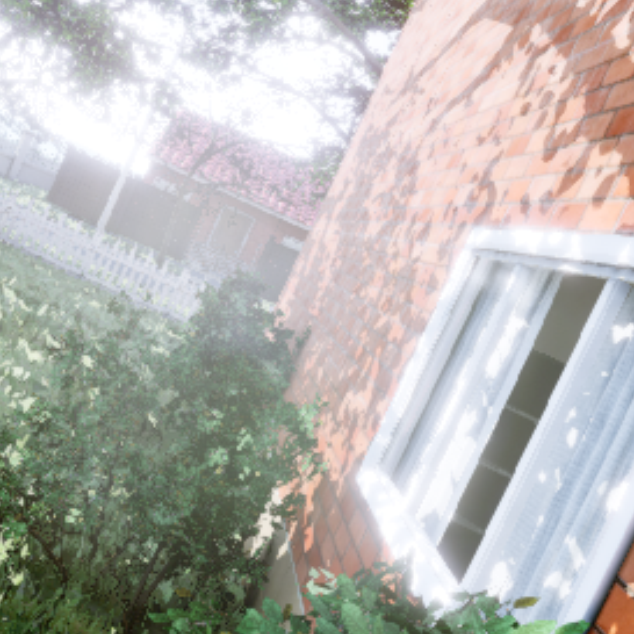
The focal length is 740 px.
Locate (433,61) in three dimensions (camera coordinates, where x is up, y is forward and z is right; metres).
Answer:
(2.39, 6.91, 1.03)

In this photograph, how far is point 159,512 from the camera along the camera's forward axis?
141 inches

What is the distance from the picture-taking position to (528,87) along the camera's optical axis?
4.04 m

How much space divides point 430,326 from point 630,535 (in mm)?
1958

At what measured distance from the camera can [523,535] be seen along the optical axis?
2670 mm

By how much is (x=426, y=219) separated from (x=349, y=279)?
1559 millimetres

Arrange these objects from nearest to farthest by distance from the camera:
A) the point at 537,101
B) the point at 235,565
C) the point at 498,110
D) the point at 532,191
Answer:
the point at 532,191
the point at 537,101
the point at 235,565
the point at 498,110

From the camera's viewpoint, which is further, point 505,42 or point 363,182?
point 363,182

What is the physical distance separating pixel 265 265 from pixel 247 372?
1069 inches

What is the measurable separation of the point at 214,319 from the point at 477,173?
1671mm

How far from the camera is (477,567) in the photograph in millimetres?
2566

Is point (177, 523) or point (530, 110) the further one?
point (530, 110)

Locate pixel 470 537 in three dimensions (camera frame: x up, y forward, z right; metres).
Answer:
(-1.50, 5.56, 1.01)

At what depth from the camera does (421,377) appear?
378cm

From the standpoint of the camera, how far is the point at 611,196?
107 inches

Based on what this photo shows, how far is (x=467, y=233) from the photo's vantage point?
398cm

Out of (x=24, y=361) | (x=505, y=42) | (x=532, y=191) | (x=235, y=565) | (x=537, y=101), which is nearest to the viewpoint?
(x=532, y=191)

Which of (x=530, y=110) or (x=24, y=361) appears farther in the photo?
(x=24, y=361)

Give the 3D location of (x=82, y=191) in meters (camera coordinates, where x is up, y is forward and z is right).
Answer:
(5.30, 29.54, -9.85)

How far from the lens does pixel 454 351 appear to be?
12.8 feet

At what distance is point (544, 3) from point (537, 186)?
166cm

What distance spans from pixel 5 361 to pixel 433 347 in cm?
478

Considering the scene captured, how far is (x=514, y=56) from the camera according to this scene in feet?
14.8
